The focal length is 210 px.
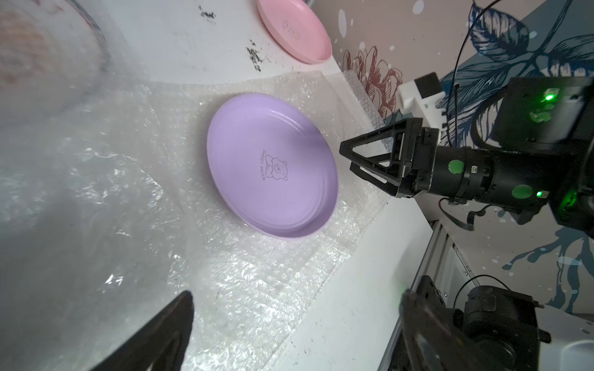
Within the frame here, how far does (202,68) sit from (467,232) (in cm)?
69.1

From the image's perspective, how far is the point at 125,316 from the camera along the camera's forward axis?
16.3 cm

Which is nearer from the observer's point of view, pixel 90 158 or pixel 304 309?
pixel 90 158

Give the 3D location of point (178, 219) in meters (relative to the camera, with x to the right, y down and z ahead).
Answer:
(-0.117, 0.035, 0.208)

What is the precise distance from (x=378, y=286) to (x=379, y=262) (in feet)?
0.124

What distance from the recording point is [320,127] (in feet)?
1.342

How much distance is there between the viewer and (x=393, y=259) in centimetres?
39.2

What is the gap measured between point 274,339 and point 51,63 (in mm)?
326

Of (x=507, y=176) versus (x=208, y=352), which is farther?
(x=507, y=176)

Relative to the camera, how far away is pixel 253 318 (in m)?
0.215

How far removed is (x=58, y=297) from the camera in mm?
147

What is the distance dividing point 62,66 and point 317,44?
0.465 m

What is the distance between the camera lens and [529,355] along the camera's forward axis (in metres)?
0.238

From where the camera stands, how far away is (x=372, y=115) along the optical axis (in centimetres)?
54.9

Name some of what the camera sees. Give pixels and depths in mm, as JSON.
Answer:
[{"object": "lilac plate", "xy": [271, 166], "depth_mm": 298}]

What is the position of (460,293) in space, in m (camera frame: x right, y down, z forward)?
(0.386, 0.247, 0.487)

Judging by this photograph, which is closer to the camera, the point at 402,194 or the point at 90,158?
the point at 90,158

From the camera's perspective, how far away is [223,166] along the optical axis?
0.257 m
